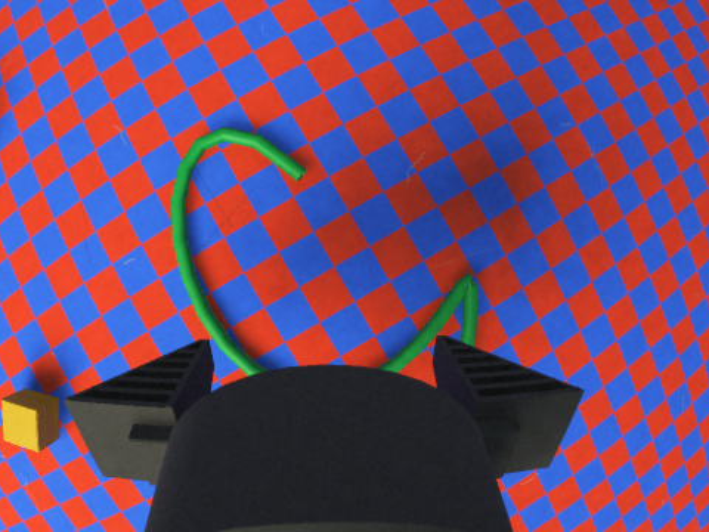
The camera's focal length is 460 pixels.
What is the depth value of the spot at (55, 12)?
18.2 cm
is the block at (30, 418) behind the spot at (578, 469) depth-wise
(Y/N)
N
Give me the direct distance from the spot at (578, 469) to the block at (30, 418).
26.5 cm
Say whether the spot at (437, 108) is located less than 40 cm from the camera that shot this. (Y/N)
Y
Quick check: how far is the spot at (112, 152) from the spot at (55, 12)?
9.4 cm
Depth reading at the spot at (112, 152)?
18.6 cm
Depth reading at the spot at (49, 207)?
18.3 cm
